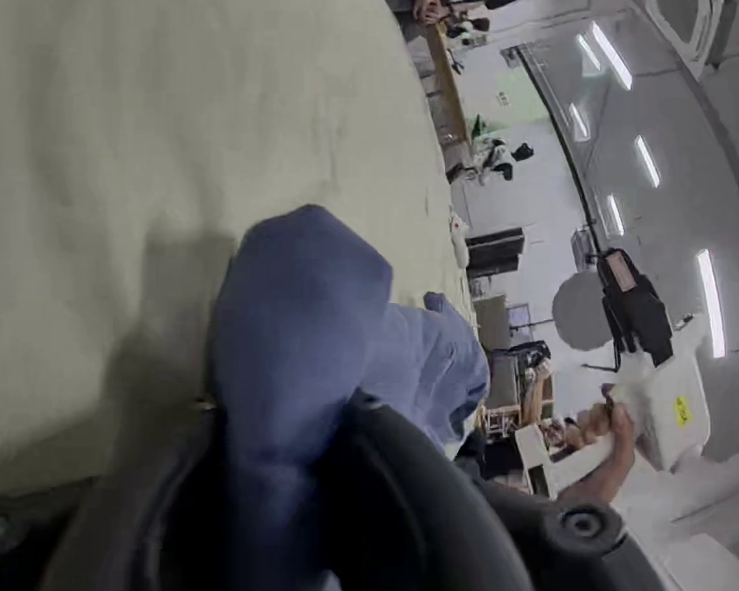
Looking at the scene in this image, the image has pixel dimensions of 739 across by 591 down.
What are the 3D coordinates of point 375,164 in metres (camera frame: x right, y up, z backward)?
(0.008, 0.116, -0.319)

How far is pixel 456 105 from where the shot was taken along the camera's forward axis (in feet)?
6.71

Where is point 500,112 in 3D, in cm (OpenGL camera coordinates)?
(204.4, 251.6, -478.9)

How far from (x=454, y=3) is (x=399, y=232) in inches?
55.81

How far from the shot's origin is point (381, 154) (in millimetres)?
345

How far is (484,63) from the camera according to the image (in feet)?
19.95

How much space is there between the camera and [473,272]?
302.08 inches

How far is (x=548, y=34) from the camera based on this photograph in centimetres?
554.5

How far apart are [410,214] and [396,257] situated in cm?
11.2

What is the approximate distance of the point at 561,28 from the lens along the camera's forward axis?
17.678 ft

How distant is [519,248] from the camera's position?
22.269 feet

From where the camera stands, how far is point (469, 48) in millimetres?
5896

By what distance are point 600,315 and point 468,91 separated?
3.72 m

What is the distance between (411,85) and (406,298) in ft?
2.17

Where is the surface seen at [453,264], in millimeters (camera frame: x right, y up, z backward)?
(184, 63, -805)

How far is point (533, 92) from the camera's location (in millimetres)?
4736
